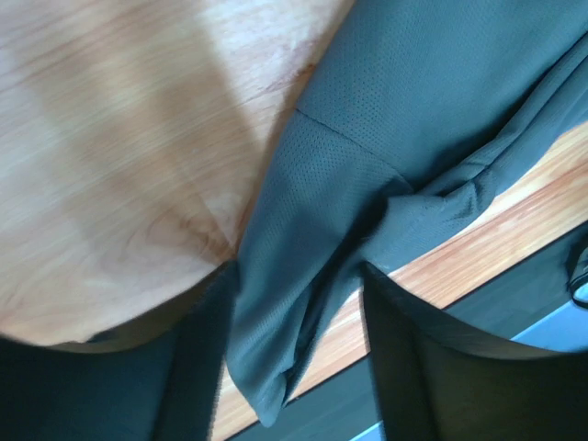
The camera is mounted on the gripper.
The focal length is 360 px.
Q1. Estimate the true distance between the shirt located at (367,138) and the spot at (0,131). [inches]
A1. I get 4.2in.

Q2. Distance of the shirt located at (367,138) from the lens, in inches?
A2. Somewhere near 4.9in.

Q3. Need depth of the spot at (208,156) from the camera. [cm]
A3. I'd estimate 11.8cm.

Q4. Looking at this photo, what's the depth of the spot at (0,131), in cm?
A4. Depth: 9.1cm.

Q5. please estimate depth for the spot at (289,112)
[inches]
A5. Maybe 4.7in.

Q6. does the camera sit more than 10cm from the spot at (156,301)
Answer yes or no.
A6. Yes

